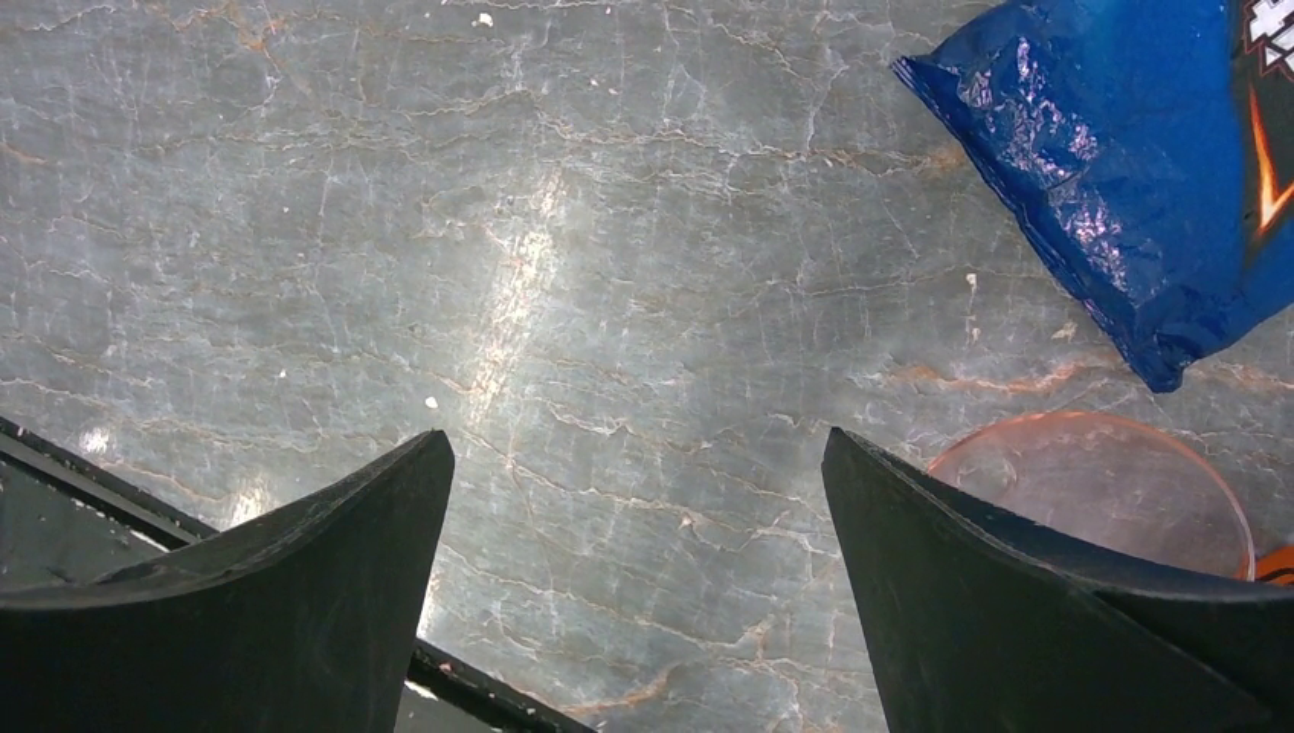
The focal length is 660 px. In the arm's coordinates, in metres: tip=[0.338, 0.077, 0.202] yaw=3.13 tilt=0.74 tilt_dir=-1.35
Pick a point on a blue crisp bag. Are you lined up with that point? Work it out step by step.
Blue crisp bag: at (1111, 103)
Going straight down, the gripper lands at: (717, 341)
Gap right in the picture ≈ 0.150 m
Gap up in the picture ≈ 0.098 m
Picture right, in the arm's axes = (cos(yaw), sin(yaw)) = (cos(3.13), sin(3.13)) = (-1.000, 0.012)
Picture up, in the arm's axes = (-sin(yaw), cos(yaw)) = (-0.012, -1.000)
Move = gap right · picture right + gap up · picture up = 0.150 · (-1.000, 0.012) + 0.098 · (-0.012, -1.000) = (-0.151, -0.096) m
New position = tip + move = (0.338, 0.077) + (-0.151, -0.096) = (0.187, -0.019) m
Distance to move = √((-0.151)² + (-0.096)²) = 0.179 m
Lined up (within 0.02 m)? 0.179 ≥ 0.02, so no
